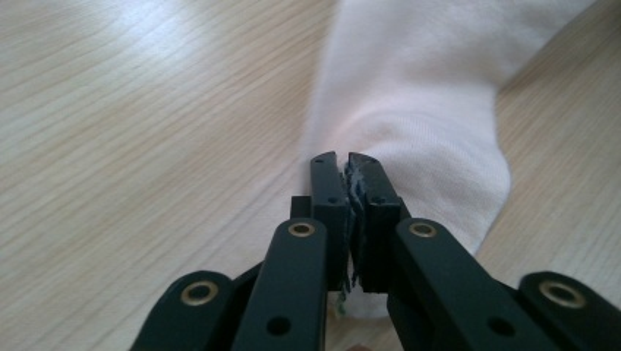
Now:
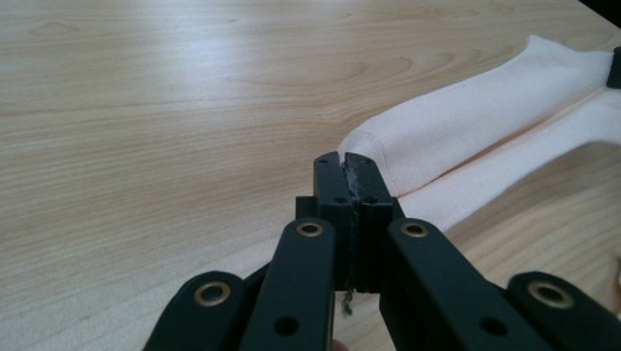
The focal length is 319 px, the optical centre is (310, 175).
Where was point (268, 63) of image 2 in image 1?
out of view
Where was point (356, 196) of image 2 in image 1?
on the gripper
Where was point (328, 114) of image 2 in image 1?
out of view
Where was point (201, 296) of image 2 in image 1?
on the gripper
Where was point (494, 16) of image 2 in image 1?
out of view
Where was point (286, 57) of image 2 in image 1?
out of view
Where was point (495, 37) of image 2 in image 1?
out of view
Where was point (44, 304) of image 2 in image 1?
out of view
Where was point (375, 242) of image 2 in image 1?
on the gripper
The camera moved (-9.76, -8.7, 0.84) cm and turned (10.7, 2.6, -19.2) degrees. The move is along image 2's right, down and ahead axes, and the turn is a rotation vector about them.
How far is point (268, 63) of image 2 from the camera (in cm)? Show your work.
Same point in image 1: out of view, so can't triangulate
Depth ≈ 19.7 cm
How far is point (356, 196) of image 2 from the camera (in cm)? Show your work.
Same point in image 1: it moves with the camera, so can't triangulate
Depth ≈ 8.8 cm
